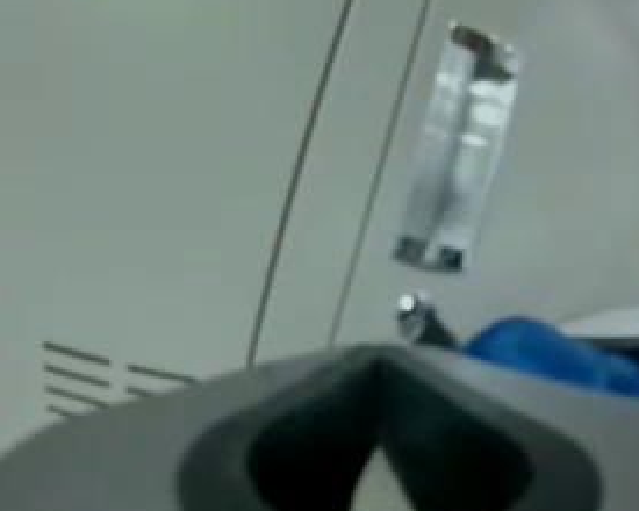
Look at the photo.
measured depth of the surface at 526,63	0.13m.
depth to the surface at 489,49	0.13m.
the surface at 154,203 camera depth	0.12m.
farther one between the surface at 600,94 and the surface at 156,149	The surface at 600,94.
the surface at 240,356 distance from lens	0.15m.
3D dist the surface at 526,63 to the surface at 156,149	0.17m.
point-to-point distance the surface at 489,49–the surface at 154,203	0.15m.
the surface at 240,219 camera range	0.13m.
